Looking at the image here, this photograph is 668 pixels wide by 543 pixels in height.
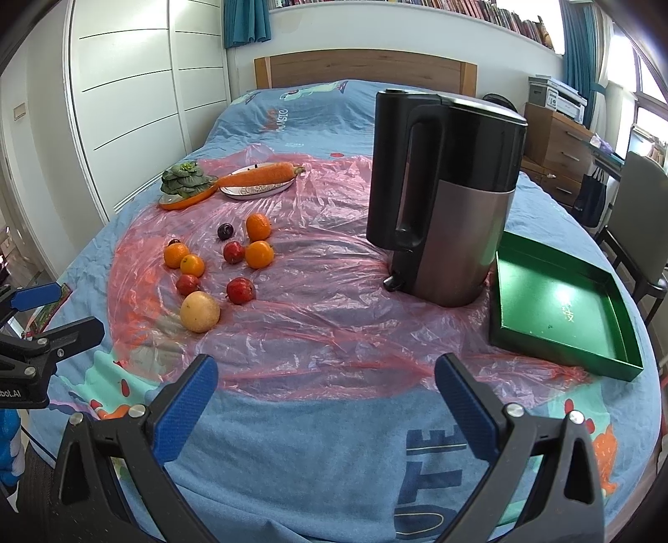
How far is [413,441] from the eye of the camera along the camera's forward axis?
0.182 metres

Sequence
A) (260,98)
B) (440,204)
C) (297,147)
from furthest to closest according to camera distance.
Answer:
1. (260,98)
2. (297,147)
3. (440,204)

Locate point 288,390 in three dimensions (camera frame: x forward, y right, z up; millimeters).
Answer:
(223, -35, -103)

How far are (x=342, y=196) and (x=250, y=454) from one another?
437mm

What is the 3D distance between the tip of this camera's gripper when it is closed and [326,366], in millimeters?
121

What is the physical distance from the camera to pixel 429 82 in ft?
3.995

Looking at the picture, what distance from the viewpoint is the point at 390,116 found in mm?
155

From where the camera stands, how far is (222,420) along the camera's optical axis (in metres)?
0.199

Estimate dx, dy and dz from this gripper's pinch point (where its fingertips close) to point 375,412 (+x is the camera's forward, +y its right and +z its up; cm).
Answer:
(7.5, 4.2, -8.0)

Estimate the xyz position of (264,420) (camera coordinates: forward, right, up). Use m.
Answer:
(0.201, -0.055, -0.126)

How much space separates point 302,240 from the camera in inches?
15.10

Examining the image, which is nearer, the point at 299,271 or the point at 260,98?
the point at 299,271

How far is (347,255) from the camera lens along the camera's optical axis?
0.358 m

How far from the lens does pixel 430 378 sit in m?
0.215

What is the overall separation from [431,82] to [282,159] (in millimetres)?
1390

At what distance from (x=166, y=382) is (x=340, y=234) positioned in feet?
1.027

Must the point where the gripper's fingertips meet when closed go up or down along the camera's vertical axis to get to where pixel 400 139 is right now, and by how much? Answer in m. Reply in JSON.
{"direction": "up", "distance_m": 0.141}

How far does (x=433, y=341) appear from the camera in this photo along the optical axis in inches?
9.78

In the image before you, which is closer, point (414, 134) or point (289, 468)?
point (289, 468)

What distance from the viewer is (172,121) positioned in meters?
1.058

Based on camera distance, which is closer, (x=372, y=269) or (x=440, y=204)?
(x=440, y=204)

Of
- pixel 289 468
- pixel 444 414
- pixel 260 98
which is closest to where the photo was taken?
pixel 289 468

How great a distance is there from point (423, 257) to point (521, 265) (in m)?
0.217

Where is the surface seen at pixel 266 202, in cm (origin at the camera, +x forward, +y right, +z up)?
(48.6, -11.8, 15.4)

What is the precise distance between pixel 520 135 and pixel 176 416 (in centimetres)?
30.3

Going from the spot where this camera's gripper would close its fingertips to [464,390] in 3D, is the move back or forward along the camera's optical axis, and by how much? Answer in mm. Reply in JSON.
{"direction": "back", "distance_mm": 52}

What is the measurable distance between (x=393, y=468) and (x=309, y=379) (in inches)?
4.56
